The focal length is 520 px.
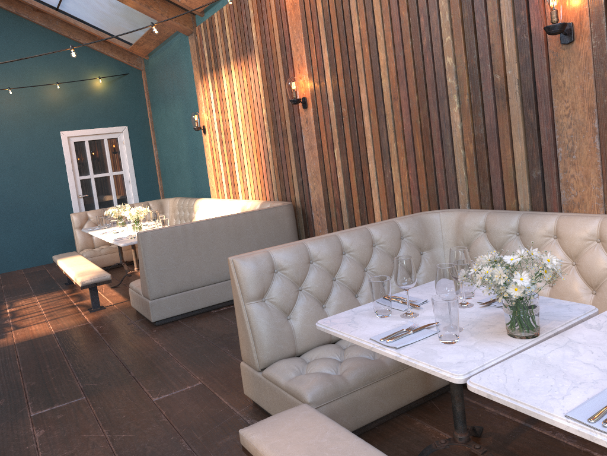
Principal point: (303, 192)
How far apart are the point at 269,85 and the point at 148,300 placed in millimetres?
2593

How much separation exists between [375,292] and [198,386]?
67.5 inches

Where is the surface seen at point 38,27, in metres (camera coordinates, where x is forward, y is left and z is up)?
(8.85, 4.48, 2.78)

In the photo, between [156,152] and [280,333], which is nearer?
[280,333]

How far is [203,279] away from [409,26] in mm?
2844

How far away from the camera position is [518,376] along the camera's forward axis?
1.53m

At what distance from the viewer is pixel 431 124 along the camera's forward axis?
3826 millimetres

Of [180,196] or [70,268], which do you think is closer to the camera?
[70,268]

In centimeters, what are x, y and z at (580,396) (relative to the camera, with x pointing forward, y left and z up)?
(138, -73, -54)

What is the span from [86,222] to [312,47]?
196 inches

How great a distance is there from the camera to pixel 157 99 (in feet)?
30.7

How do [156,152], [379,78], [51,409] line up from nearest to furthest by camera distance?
[51,409] → [379,78] → [156,152]

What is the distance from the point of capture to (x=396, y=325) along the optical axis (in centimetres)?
206

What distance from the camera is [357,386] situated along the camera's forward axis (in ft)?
8.23

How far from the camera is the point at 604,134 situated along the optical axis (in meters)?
2.79

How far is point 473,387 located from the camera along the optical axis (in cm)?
151

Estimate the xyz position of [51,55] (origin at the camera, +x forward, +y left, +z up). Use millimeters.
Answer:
(8958, 4308, 2337)

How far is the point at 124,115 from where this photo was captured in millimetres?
9602

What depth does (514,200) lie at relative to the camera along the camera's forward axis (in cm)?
333

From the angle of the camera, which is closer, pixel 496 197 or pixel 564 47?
pixel 564 47

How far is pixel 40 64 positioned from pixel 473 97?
7.92 meters

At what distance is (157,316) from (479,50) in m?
3.40

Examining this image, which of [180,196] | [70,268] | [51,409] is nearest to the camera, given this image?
[51,409]
